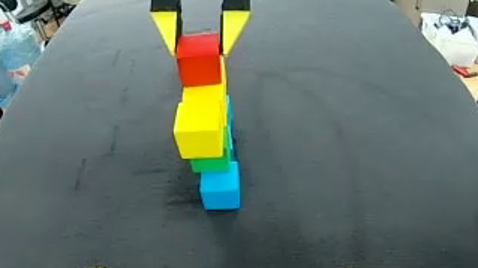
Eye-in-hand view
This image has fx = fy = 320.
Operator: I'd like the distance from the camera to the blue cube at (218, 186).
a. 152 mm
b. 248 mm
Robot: b
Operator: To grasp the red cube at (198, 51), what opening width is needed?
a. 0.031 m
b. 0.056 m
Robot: a
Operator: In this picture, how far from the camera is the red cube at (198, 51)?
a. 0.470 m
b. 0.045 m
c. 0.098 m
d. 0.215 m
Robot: d
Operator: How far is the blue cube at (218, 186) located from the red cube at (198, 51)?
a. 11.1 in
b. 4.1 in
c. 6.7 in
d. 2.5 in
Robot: b
